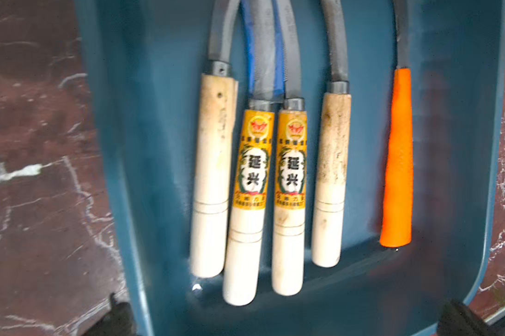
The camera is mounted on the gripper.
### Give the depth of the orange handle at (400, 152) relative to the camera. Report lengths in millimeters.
268 mm

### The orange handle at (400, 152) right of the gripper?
yes

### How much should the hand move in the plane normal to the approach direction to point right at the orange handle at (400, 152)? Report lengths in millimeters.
97 mm to the right and 43 mm down

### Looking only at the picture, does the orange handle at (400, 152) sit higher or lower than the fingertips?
higher

